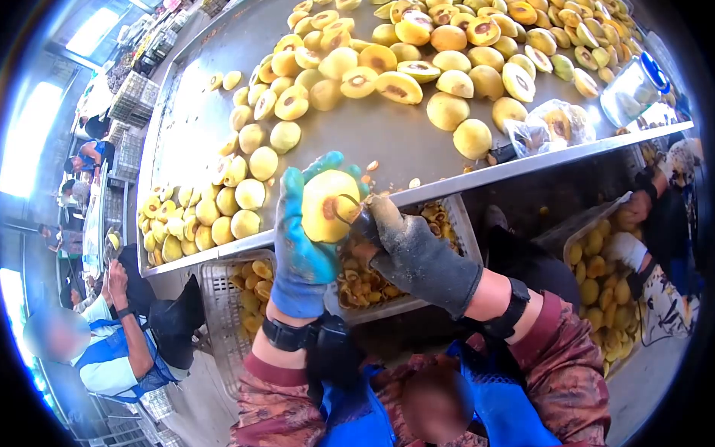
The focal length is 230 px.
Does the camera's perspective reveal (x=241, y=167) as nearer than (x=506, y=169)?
No

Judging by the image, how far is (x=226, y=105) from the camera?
52.8cm

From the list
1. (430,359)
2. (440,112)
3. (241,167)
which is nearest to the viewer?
(430,359)

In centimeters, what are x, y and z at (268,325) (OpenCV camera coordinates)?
(-10.2, 11.7, 23.6)

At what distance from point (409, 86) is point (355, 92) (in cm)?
9.6

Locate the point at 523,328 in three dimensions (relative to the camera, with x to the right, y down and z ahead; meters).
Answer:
(0.167, 0.106, 0.173)

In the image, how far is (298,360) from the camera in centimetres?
24.8

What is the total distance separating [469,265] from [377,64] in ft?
1.18

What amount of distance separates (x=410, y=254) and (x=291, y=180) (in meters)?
0.13

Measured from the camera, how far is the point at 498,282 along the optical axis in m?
0.20

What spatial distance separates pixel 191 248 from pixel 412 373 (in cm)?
53.1

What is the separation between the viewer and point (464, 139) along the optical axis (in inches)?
11.94

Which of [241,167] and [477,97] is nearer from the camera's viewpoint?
[477,97]

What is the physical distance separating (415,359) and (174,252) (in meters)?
0.59

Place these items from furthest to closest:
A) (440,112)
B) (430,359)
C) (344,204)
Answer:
(440,112)
(430,359)
(344,204)

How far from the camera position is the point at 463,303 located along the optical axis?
0.19 m

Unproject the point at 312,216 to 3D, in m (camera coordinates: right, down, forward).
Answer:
(-0.044, -0.007, 0.228)

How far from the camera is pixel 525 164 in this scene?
247 mm

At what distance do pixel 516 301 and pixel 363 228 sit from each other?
0.17 metres

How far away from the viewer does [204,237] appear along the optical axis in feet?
1.45

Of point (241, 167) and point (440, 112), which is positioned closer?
point (440, 112)

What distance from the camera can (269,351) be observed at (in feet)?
0.76

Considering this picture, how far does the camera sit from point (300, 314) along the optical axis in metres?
0.23
